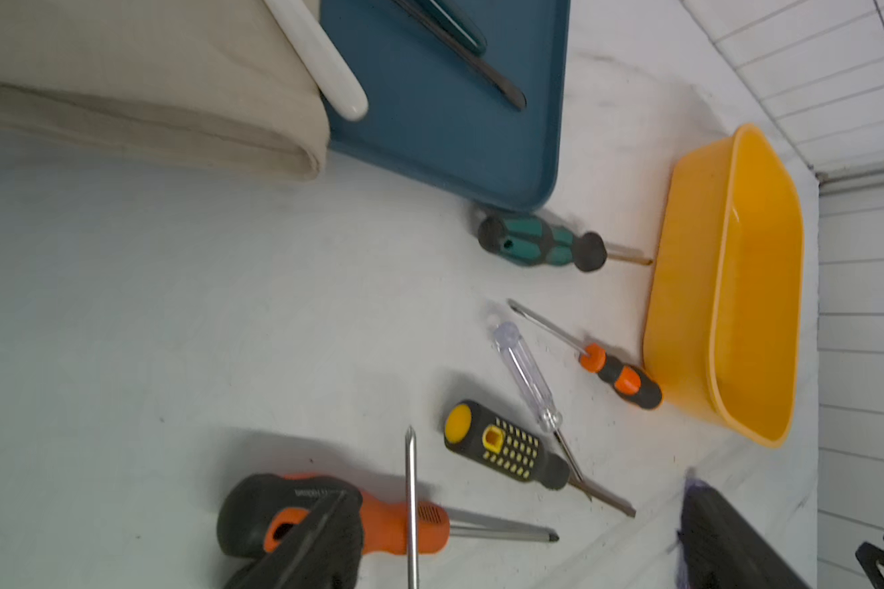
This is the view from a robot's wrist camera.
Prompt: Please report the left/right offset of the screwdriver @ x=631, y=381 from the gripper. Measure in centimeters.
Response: Right: 8.9 cm

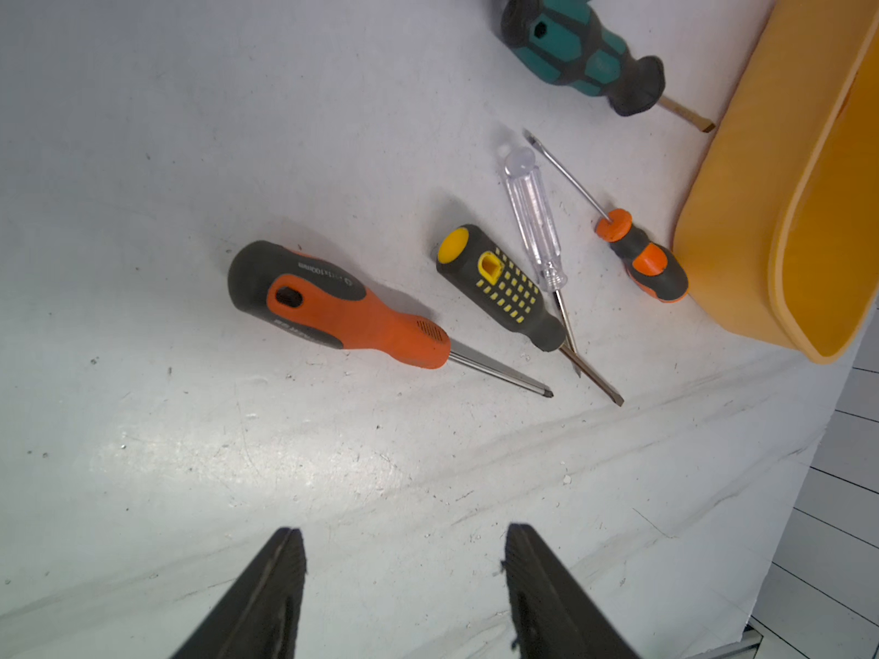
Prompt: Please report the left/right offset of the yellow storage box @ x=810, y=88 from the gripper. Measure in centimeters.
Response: Right: 23.5 cm

